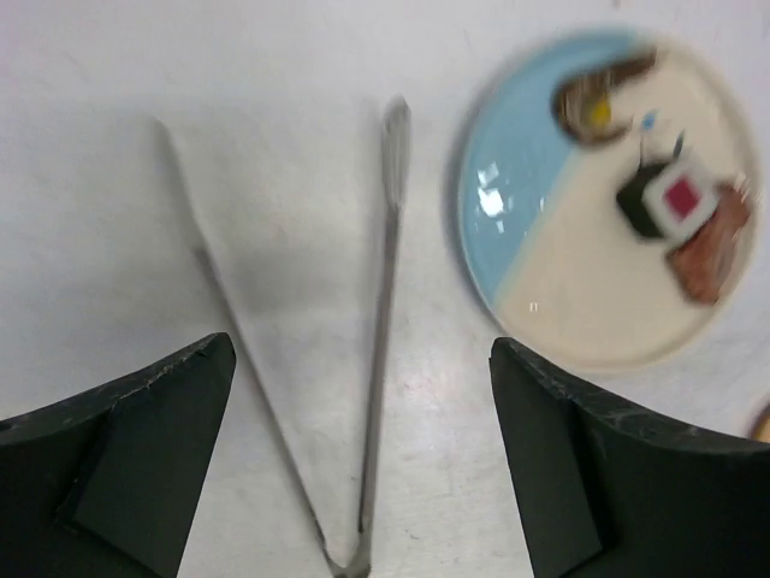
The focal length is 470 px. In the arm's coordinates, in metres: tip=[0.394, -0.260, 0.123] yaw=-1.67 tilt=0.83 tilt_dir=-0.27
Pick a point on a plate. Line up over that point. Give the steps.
Plate: at (573, 285)
Going straight down, the gripper lands at: (330, 309)
Offset right in the picture ~ 0.142 m
Offset up in the picture ~ 0.012 m
Picture right, in the arm's axes = (cos(yaw), sin(yaw)) = (cos(-1.67), sin(-1.67)) = (-0.099, -0.995)
Picture up, in the arm's axes = (-sin(yaw), cos(yaw)) = (0.995, -0.099)
Move = offset right * picture right + offset up * picture up = 0.142 * (-0.099, -0.995) + 0.012 * (0.995, -0.099) = (-0.002, -0.142) m
Target = tip + move = (0.394, -0.260) + (-0.002, -0.142) = (0.392, -0.402) m
Length of the move = sqrt((-0.002)**2 + (-0.142)**2) = 0.142 m
Lined up before moving (within 0.02 m)? 0.142 >= 0.02, so no
